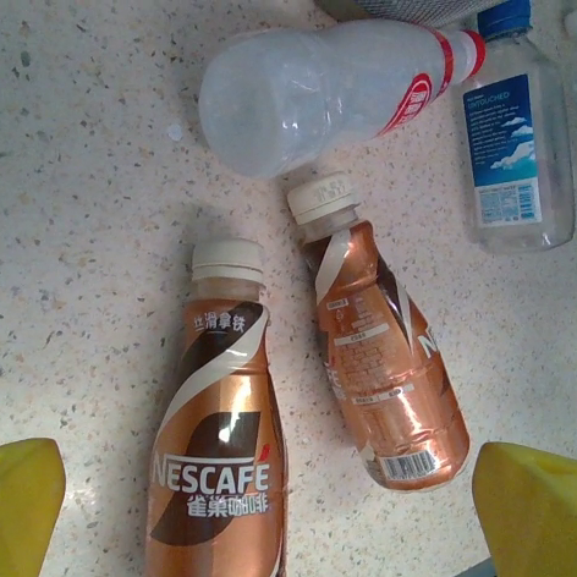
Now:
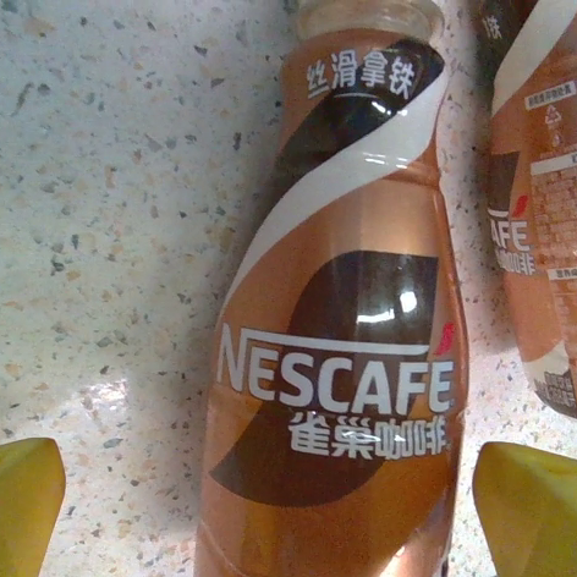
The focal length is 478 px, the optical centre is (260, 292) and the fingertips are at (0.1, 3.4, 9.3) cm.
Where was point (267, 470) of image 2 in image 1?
[176, 527]
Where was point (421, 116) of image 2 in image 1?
[250, 340]
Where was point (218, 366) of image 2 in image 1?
[152, 473]
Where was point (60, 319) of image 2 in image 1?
[64, 452]
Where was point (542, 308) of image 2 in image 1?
[356, 420]
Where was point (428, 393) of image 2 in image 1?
[255, 481]
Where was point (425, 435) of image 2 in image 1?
[255, 502]
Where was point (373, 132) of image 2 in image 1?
[225, 351]
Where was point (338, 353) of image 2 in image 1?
[208, 464]
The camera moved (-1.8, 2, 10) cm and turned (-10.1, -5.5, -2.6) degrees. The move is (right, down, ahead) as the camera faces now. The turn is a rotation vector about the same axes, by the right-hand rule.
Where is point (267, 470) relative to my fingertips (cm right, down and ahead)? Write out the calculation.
Match in image 1: (176, 527)
Lens distortion: too large to triangulate
Depth by eye: about 8.8 cm
Right of the camera = (x - centre x) * depth / focal length = (267 - 260) * 8.8 / 478 = 0.1 cm
Down from the camera = (y - centre y) * depth / focal length = (470 - 292) * 8.8 / 478 = 3.3 cm
From the fingertips = (right, down, depth) - fingertips = (0.1, 3.3, 8.8) - (0.1, 3.4, 9.3) = (0.0, -0.1, -0.5) cm
Is that point where the fingertips would close? yes
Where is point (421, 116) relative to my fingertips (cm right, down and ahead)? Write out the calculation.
Match in image 1: (250, 340)
Lens distortion: small
With the camera's turn undone = (250, 340) rotated by (10.1, 5.5, 2.6) degrees = (296, 256)
Parallax in y = 256 - 116 = 140 px
Pixels from centre = 256 - 292 = -36 px
Depth = (focal length * move down - pixels from centre * move ahead) / parallax = (478 * 2 - (-36) * 10) / 140 = (956 - (-360)) / 140 = 1316 / 140 = 9.4 cm
Right of the camera = (x - centre x) * depth / focal length = (421 - 260) * 9.4 / 478 = 3.2 cm
Down from the camera = (y - centre y) * depth / focal length = (116 - 292) * 9.4 / 478 = -3.5 cm
From the fingertips = (right, down, depth) - fingertips = (3.2, -3.5, 9.4) - (0.1, 3.4, 9.3) = (3.1, -6.9, 0.1) cm
Is that point where the fingertips would close? no
